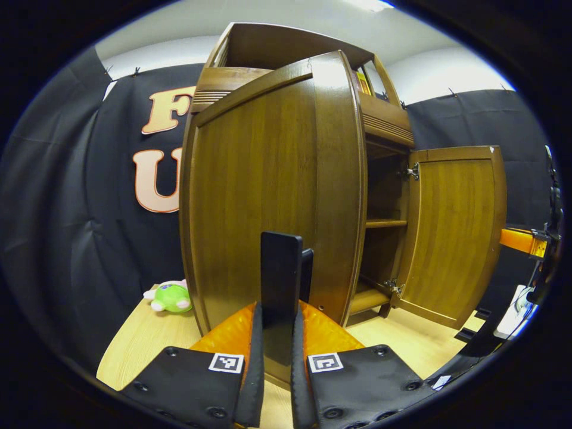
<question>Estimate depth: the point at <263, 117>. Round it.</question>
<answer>About 7 inches from the camera.</answer>
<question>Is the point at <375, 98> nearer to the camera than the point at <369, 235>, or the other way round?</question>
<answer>The closer one is the point at <375, 98>.</answer>
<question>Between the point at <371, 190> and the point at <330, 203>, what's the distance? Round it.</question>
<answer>Roughly 22 inches in a straight line.</answer>
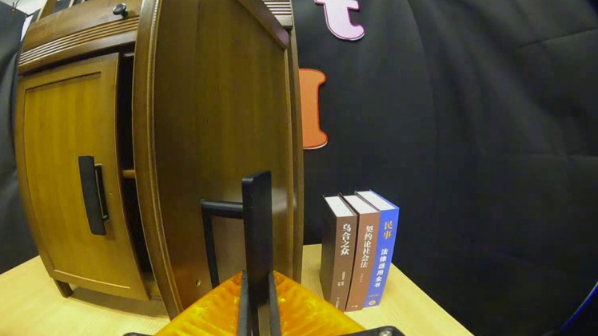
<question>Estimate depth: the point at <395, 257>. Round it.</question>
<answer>About 39 inches from the camera.</answer>
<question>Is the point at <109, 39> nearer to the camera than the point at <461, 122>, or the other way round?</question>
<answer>The closer one is the point at <109, 39>.</answer>
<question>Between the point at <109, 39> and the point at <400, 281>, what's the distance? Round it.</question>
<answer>Roughly 35 inches in a straight line.</answer>
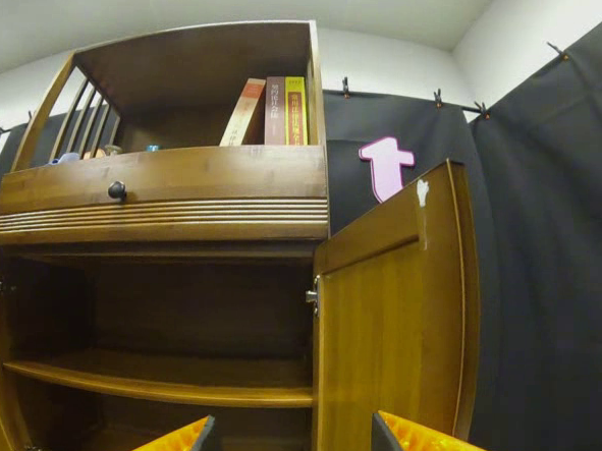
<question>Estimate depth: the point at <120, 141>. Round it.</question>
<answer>About 35 inches from the camera.</answer>
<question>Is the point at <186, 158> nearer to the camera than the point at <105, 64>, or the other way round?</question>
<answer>The closer one is the point at <186, 158>.</answer>
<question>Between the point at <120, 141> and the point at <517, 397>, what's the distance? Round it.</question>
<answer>Roughly 61 inches in a straight line.</answer>
